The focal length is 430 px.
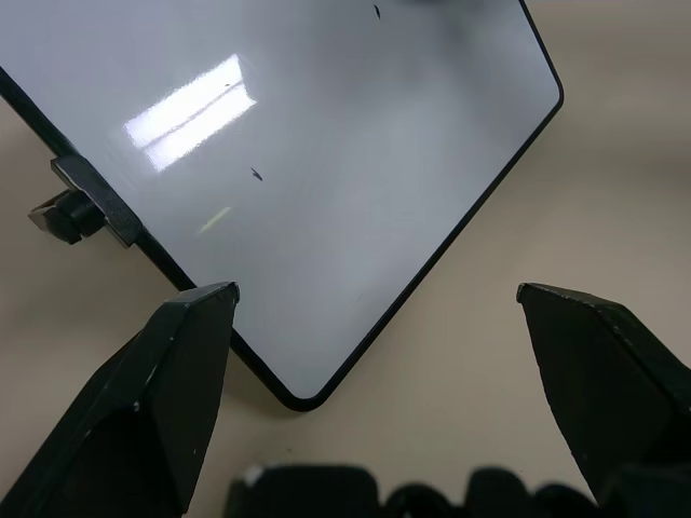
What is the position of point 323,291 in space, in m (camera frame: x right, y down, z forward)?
(-0.008, 0.012, 0.172)

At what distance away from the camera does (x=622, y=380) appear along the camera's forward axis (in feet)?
0.22

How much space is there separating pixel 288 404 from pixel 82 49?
0.14 meters

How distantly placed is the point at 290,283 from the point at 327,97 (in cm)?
7.9

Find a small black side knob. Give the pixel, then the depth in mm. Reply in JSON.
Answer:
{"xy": [68, 214], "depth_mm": 121}

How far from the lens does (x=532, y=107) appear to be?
253mm

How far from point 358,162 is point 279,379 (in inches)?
3.77

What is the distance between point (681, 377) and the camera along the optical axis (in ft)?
0.20

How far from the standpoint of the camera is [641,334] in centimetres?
6.9

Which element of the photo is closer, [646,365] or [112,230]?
[646,365]

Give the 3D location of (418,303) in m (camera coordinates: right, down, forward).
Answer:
(0.036, 0.020, 0.204)

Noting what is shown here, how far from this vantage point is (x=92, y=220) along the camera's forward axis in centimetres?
12.5

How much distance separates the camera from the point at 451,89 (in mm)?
217

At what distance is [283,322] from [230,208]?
47 millimetres

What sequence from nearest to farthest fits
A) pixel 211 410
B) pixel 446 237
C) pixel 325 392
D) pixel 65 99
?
pixel 211 410, pixel 65 99, pixel 325 392, pixel 446 237

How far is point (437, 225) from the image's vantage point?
0.21m

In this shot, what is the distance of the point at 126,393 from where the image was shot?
2.37 inches
